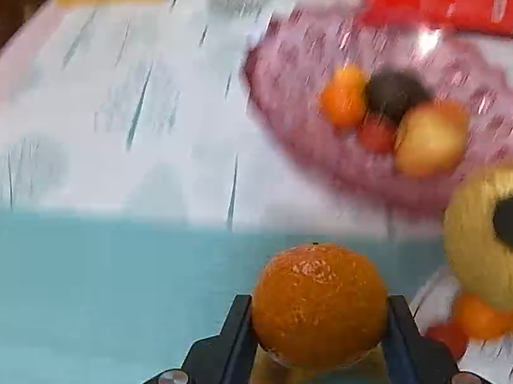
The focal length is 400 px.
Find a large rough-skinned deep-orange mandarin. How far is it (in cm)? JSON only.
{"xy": [317, 298], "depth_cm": 10.4}
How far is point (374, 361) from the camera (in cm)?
23.1
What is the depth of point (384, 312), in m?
0.113
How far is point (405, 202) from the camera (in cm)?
24.4
